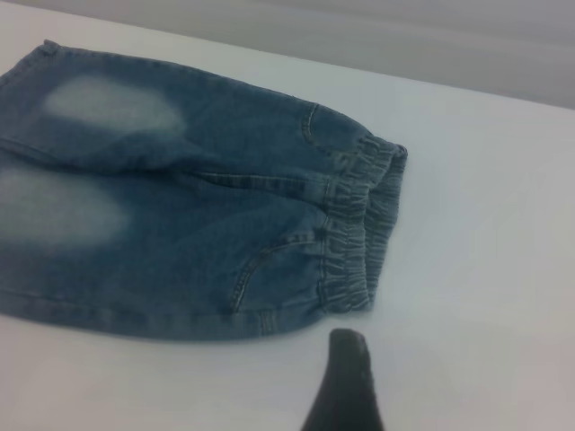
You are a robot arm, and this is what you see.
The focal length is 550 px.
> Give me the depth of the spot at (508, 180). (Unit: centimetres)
61.6
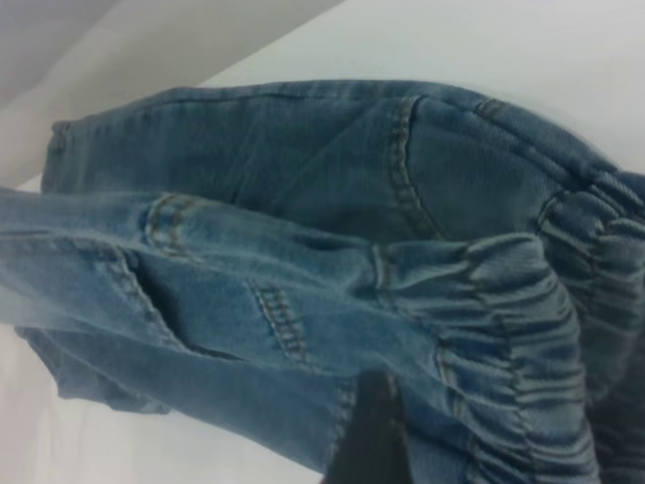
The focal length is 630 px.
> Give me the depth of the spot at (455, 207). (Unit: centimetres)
26.5
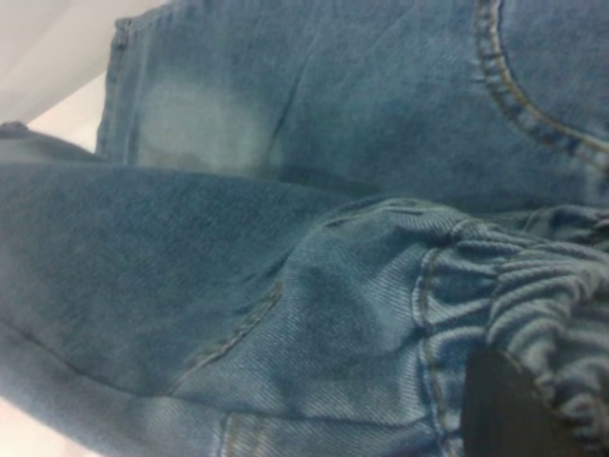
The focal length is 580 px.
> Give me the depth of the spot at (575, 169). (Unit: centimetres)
21.9
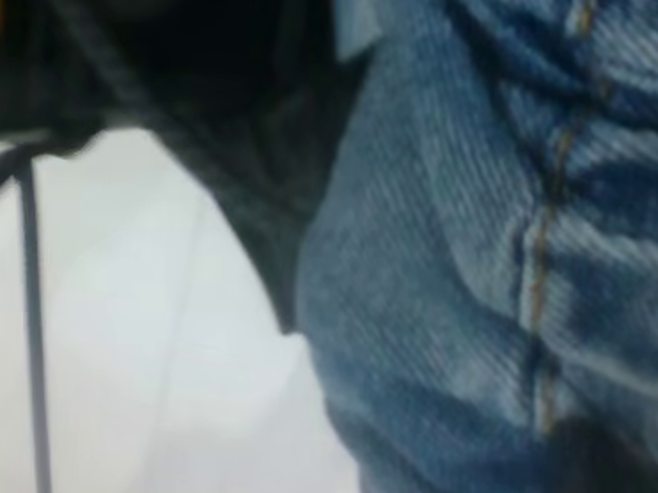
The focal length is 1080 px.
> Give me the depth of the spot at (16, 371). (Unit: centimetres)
58.0
